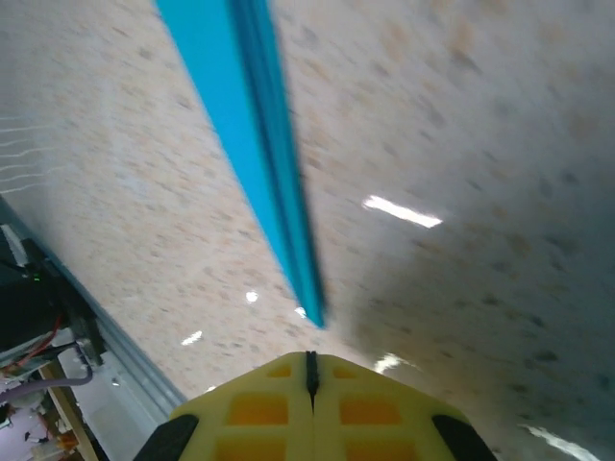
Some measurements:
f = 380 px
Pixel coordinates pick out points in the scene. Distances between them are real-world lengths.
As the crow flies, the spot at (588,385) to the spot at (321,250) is 2.3 in.
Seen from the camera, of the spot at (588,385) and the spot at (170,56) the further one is the spot at (170,56).
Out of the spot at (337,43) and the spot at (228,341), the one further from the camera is the spot at (228,341).
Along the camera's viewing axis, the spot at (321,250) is 3.7 in out.
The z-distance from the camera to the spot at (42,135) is 9.6 in.
